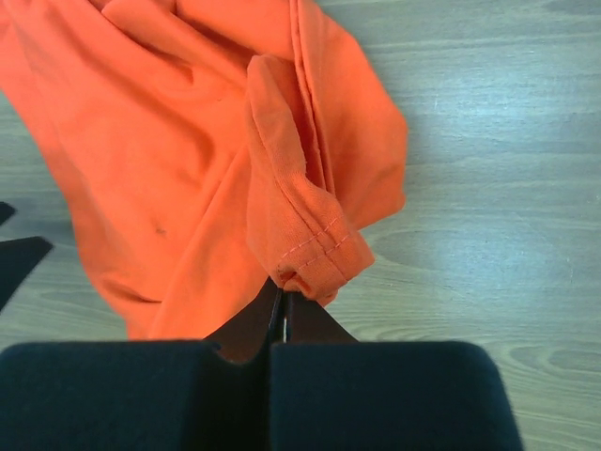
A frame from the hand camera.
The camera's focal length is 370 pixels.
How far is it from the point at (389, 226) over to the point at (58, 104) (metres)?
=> about 0.240 m
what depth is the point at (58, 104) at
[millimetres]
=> about 250 mm
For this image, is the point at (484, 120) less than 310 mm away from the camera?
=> yes
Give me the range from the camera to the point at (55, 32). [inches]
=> about 9.4 in
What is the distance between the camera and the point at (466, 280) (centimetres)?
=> about 24.3 cm
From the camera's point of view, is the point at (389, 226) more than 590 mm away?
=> no
